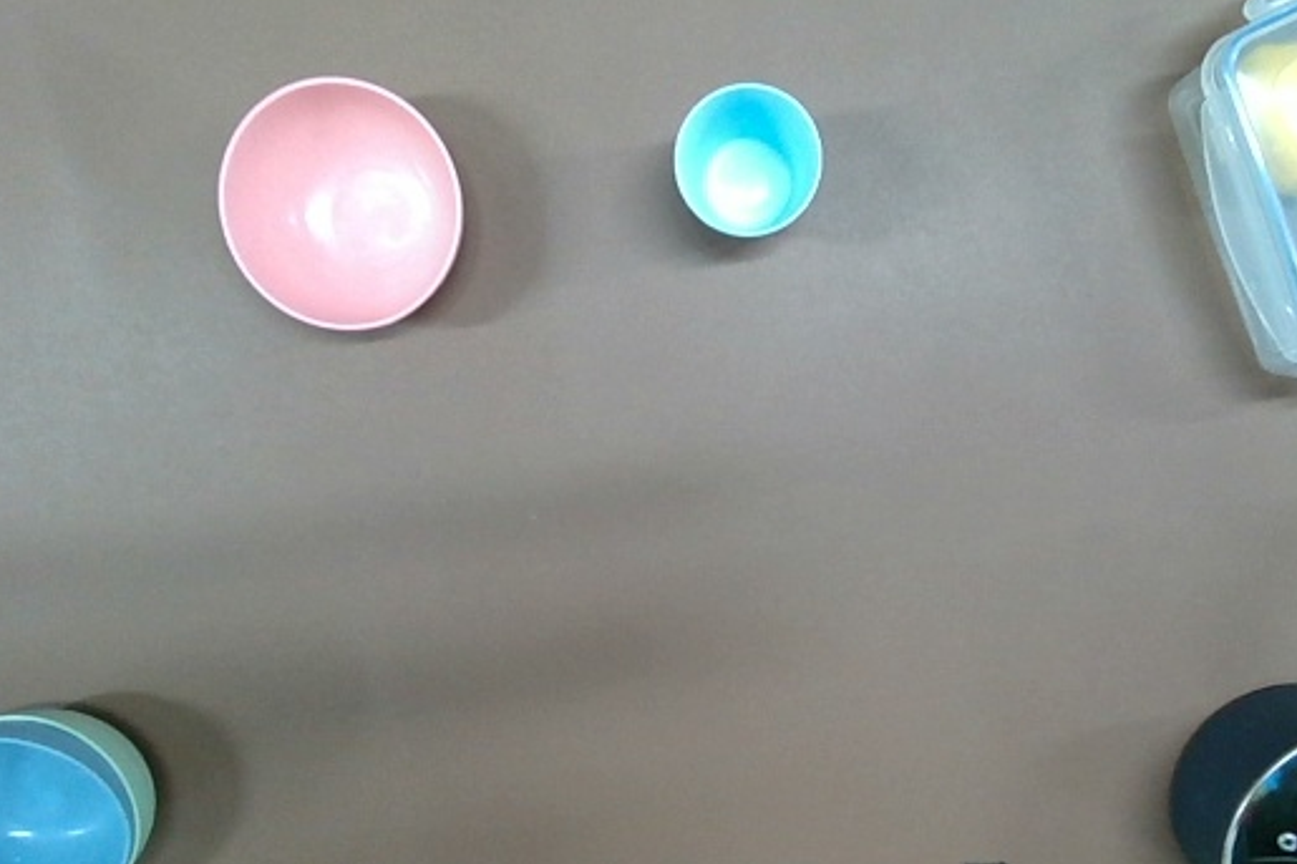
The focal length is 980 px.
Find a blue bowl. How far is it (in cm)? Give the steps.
Position in the image: (746, 159)
Endpoints: (747, 84), (747, 235)
Size in the image = 235 - 84 = 151 px
Actual size ≈ 8.3 cm
Distance from the camera = focal length · actual size / size in the image = 980 · 8.3 / 151 = 53.9 cm
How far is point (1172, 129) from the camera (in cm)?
56.7
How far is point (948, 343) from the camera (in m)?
0.592
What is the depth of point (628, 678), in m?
0.635
